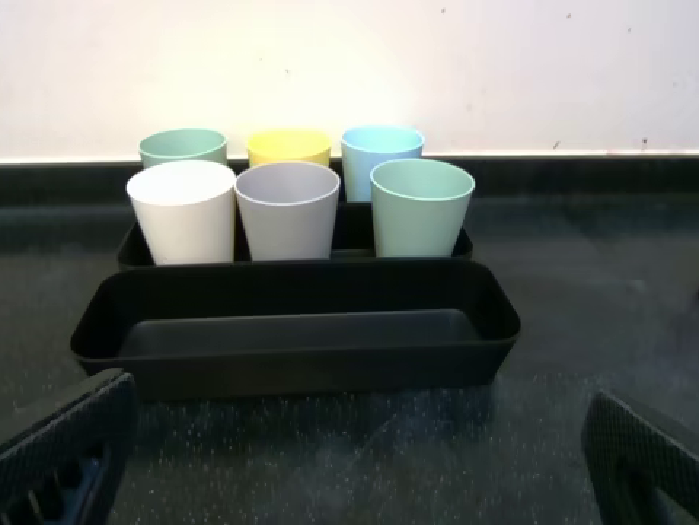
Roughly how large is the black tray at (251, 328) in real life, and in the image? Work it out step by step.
Actual size ≈ 25.8 cm
Opposite edges: (73, 337), (518, 317)
Apparent size = sqrt((518 - 73)^2 + (337 - 317)^2) = 445 px
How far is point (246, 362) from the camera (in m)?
0.257
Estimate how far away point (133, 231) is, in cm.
36.0
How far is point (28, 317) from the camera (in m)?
0.342
